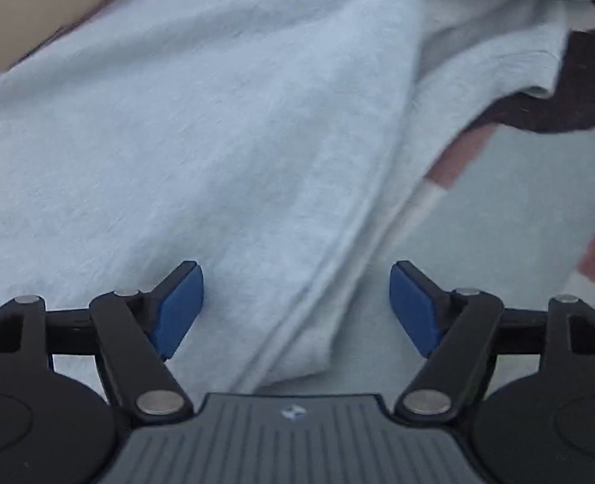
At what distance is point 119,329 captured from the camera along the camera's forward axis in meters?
0.085

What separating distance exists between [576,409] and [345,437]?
0.118 feet

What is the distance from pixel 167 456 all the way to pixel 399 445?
31 millimetres

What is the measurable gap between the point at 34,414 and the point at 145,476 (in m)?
0.021

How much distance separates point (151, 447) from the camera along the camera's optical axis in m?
0.056

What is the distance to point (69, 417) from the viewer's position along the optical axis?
5.8 cm

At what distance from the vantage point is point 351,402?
2.58 inches

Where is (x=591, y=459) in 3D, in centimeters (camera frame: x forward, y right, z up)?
(4.9, 4.1, -3.3)

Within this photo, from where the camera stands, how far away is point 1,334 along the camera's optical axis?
8.1cm

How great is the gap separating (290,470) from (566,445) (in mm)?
39

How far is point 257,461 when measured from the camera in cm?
5.5

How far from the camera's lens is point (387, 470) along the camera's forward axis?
0.173ft

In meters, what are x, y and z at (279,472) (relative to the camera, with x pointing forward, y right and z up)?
(0.053, -0.002, -0.030)

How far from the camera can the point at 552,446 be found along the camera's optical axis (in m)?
0.053

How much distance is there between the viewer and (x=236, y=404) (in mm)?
65

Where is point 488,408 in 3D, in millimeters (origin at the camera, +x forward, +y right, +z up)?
(62, 29, -26)
